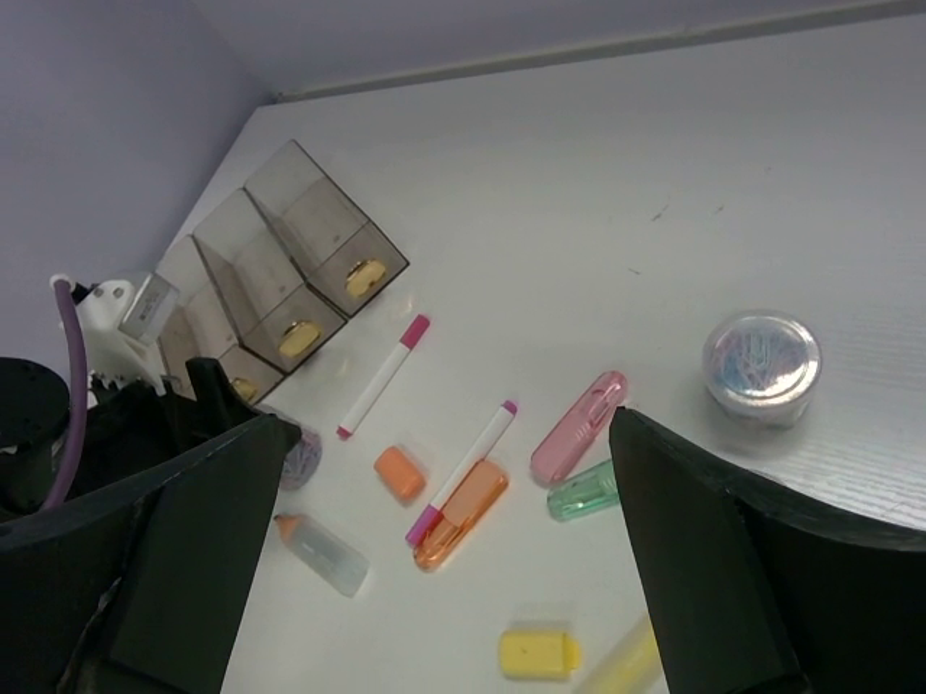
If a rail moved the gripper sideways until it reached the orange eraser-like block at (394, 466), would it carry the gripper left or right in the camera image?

left

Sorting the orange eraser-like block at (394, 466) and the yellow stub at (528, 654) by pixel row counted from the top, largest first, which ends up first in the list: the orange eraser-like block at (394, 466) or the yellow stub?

the yellow stub

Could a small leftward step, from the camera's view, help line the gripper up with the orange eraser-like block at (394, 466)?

yes

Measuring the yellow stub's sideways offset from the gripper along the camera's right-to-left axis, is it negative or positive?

negative

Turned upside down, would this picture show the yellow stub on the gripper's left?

yes

